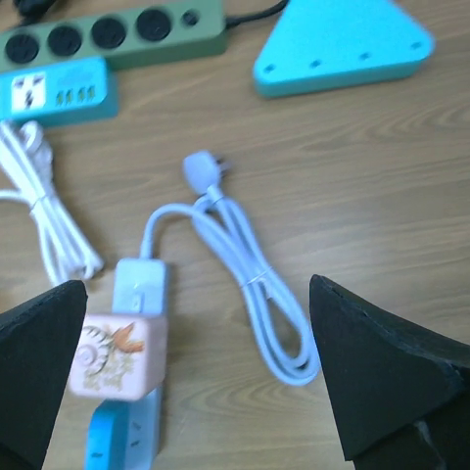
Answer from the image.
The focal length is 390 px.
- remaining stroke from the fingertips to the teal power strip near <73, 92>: 256 mm
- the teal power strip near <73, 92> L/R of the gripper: left
